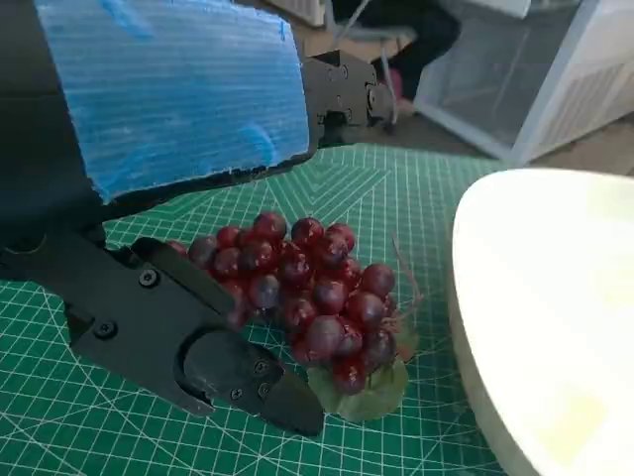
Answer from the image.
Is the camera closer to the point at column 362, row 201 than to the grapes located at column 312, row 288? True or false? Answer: False.
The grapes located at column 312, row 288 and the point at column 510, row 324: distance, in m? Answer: 0.132 meters.
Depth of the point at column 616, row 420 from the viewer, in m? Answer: 0.201 meters.
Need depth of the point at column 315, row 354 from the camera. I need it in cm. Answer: 19.0 centimeters.
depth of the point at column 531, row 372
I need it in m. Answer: 0.219 meters.
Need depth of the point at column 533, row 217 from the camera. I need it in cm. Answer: 26.5 centimeters.
